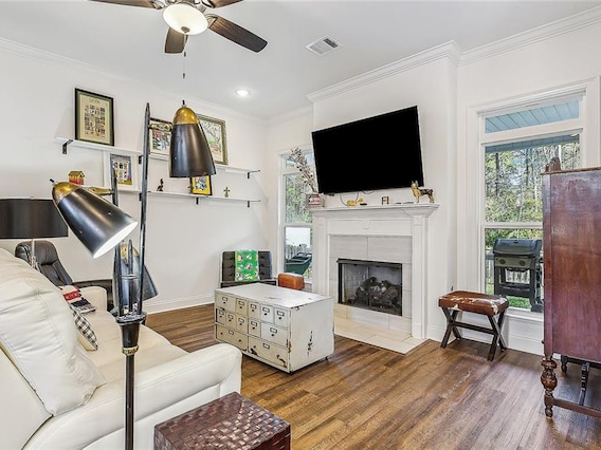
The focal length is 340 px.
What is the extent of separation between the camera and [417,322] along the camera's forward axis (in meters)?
3.55

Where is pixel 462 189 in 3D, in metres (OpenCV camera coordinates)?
(1.70, -0.37, 3.54)

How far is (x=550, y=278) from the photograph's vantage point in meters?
2.09

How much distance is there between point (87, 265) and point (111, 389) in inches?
123

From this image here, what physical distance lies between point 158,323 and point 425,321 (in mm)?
2987

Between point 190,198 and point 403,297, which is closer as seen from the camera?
point 403,297

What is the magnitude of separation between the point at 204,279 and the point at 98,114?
2.48m

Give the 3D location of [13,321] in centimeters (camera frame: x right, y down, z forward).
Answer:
(-88, 30, 107)

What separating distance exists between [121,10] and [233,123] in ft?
8.43

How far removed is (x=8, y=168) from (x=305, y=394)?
3531 mm

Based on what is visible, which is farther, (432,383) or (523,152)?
(523,152)

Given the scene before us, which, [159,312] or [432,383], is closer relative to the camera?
[432,383]

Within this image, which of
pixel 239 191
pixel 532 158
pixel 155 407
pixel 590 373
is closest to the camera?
pixel 155 407

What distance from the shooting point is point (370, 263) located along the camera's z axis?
4.04 metres

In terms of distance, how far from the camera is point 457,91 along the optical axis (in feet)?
11.8

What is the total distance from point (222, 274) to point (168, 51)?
3.03 m

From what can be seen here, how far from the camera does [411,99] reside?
146 inches

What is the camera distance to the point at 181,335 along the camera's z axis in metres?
3.61

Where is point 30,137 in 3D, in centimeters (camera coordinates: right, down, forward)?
(-276, -89, 357)

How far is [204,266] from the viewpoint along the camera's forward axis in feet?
16.5

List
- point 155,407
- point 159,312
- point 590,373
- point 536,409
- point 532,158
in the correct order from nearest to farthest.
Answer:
point 155,407
point 536,409
point 590,373
point 532,158
point 159,312

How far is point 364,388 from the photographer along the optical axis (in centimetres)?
246

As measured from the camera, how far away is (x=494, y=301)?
9.67 feet
